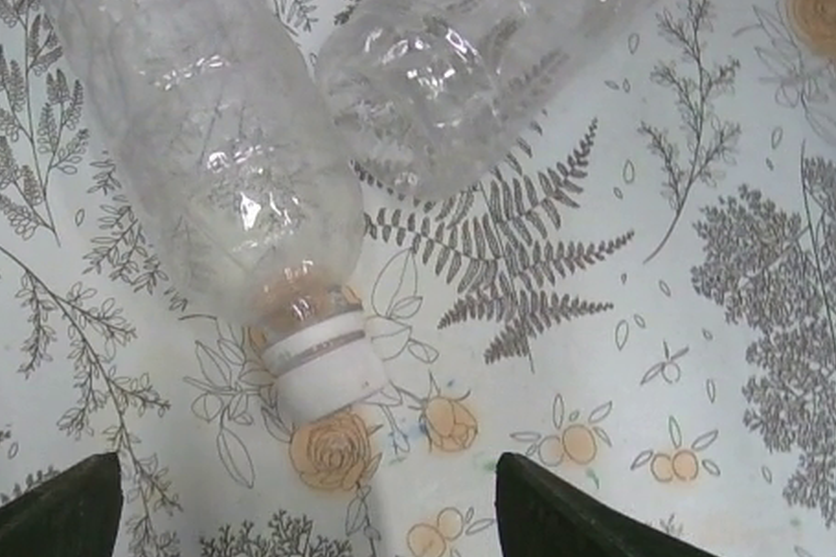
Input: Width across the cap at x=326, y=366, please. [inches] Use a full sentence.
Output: The cap at x=326, y=366 has a width of 1.1 inches.
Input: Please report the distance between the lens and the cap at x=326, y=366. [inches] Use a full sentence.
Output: The cap at x=326, y=366 appears at a camera distance of 7.6 inches.
